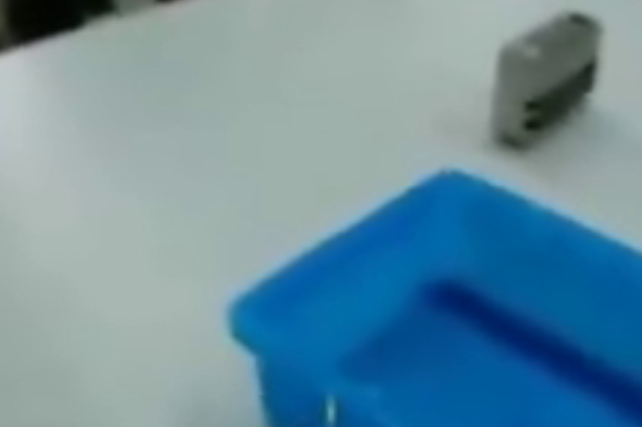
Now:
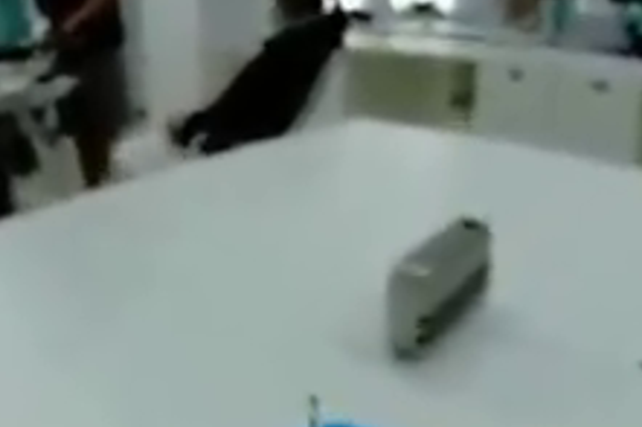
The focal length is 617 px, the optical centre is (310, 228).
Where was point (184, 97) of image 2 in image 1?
out of view
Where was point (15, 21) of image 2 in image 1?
out of view
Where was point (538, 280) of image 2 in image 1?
[641, 96]
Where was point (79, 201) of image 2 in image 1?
[155, 12]
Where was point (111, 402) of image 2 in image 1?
[192, 179]
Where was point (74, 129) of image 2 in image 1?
out of view
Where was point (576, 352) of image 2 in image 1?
out of view
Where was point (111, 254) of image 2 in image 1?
[193, 53]
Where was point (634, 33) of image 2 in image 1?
out of view
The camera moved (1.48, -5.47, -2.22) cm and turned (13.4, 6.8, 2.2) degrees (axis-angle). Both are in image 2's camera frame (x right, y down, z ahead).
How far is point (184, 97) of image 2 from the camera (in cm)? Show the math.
Match in image 1: out of view, so can't triangulate
Depth by eye: about 384.1 cm
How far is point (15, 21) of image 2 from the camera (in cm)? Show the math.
Match in image 1: out of view, so can't triangulate
Depth by eye: about 152.7 cm
